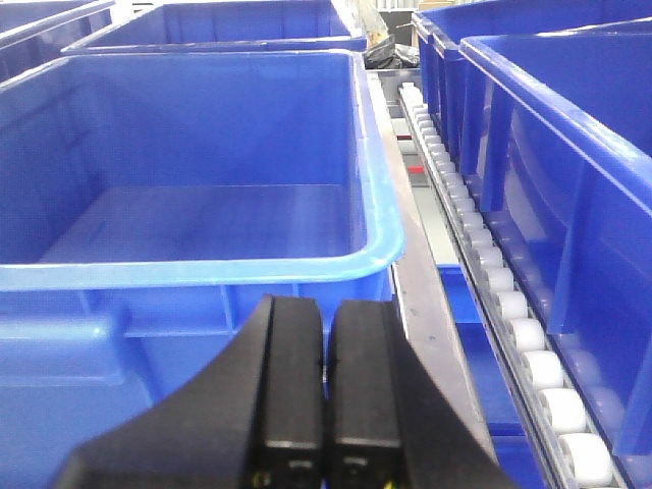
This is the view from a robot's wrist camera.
> Which one is deeper in the image, the surface at column 355, row 34 or the blue crate near column 204, row 275?
The surface at column 355, row 34
> the depth at the surface at column 506, row 344 in centimeters?
39.4 centimeters
> The blue crate near column 204, row 275 is how far from the surface at column 116, row 40 in centimeters?
65.4 centimeters
> Tell me how far it is between the surface at column 558, row 133 and the surface at column 506, row 344. Give it in centimeters.
17.1 centimeters
